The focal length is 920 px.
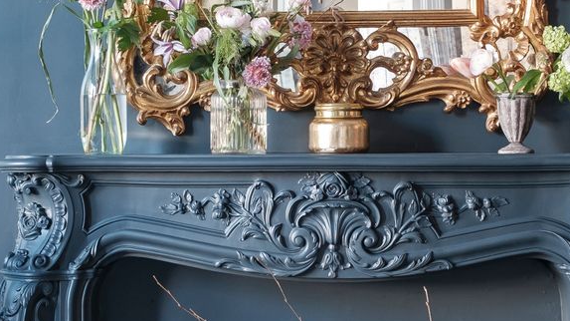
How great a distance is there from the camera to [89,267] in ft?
7.41

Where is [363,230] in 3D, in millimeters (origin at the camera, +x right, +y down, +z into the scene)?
(186, 164, 2185)

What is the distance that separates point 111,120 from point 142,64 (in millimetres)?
213

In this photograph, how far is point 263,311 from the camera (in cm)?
239

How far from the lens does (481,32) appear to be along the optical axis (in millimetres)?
2458

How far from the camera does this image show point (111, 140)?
7.73 ft

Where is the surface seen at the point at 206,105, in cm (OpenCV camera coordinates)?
(-21, -15, 246)

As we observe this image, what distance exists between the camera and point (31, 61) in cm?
248

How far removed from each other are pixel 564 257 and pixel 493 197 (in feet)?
0.73

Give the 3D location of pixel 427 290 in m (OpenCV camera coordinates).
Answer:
(0.36, 0.33, 2.37)

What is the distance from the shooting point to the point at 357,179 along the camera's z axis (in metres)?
2.19

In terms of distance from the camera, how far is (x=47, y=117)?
8.15 feet

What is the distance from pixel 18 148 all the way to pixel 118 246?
0.46 m

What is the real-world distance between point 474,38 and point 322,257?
0.75m

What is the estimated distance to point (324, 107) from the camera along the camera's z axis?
235 centimetres

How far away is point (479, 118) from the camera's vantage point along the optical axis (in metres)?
2.49

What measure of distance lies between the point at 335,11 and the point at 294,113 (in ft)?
0.97

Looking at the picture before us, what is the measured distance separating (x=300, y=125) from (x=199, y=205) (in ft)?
1.37
